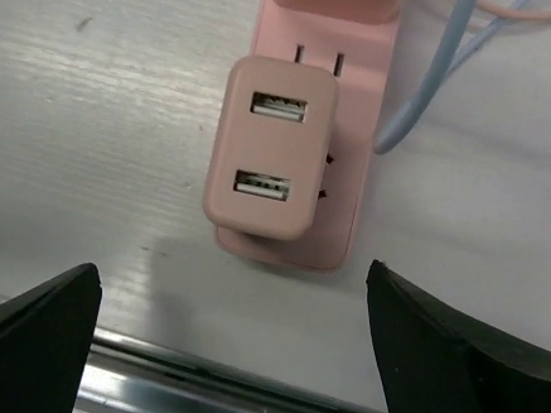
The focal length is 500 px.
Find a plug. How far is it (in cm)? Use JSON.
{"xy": [272, 137], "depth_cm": 10.9}
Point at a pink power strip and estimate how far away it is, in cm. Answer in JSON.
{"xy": [354, 49], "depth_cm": 15.0}
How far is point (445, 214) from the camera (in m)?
0.176
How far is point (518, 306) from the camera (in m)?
0.175
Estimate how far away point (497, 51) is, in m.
0.175
